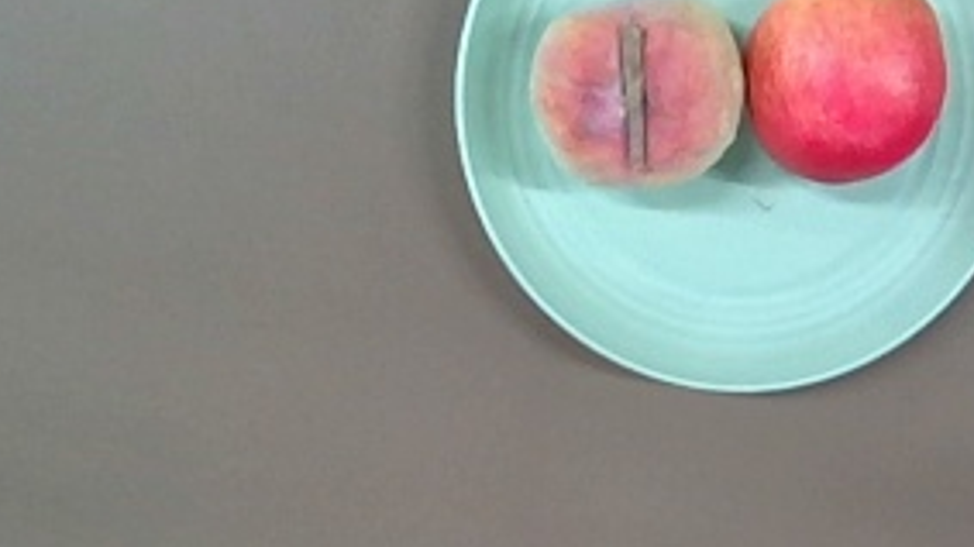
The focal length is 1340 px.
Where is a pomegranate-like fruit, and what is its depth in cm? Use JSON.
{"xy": [848, 73], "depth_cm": 47.0}
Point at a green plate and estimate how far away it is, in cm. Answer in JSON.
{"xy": [734, 280], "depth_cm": 55.5}
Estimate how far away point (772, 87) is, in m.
0.48
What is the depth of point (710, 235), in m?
0.55
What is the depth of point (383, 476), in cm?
58.0
